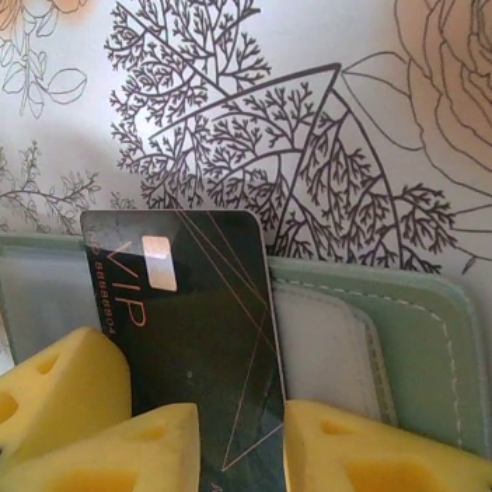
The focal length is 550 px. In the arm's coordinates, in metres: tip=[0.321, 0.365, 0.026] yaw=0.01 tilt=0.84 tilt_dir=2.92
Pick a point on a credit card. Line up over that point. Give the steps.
Credit card: pixel (181, 285)
Going straight down, the gripper lands at: (272, 409)
Gap right in the picture: about -0.021 m
Gap up in the picture: about 0.019 m
Picture right, in the arm's axes = (cos(yaw), sin(yaw)) = (cos(0.01), sin(0.01)) = (1.000, 0.010)
Picture up, in the arm's axes = (-sin(yaw), cos(yaw)) = (-0.010, 1.000)
Move = gap right * picture right + gap up * picture up = -0.021 * (1.000, 0.010) + 0.019 * (-0.010, 1.000) = (-0.021, 0.019) m
Goal = tip + move = (0.321, 0.365) + (-0.021, 0.019) = (0.300, 0.384) m
Distance to move = sqrt((-0.021)^2 + 0.019^2) = 0.028 m
Lined up to begin with (within 0.02 m)? 0.028 >= 0.02, so no
